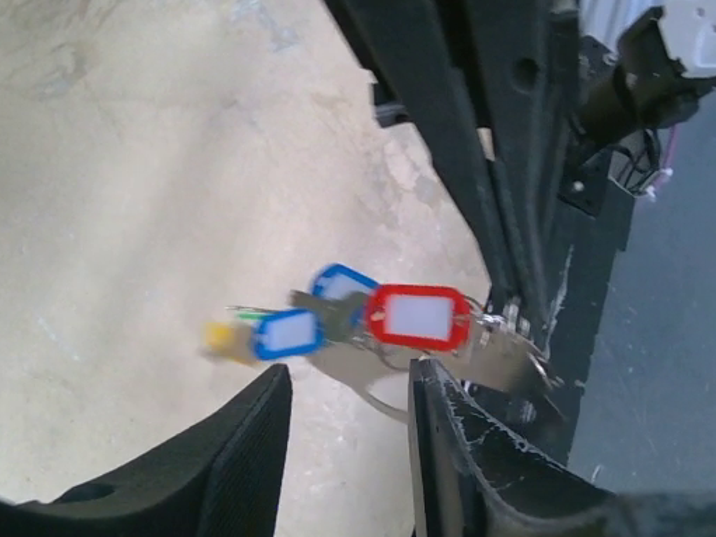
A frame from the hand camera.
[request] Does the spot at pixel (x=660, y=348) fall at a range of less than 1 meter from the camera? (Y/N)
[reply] Y
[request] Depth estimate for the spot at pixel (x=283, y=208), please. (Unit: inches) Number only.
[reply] 17.8
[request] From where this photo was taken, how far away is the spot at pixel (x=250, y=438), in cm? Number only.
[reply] 9.7
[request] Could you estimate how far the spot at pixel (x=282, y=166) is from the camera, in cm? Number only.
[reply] 46.0
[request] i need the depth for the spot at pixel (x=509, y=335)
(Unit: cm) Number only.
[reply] 19.7
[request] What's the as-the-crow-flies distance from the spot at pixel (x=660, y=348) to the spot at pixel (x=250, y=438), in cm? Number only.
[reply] 56.0
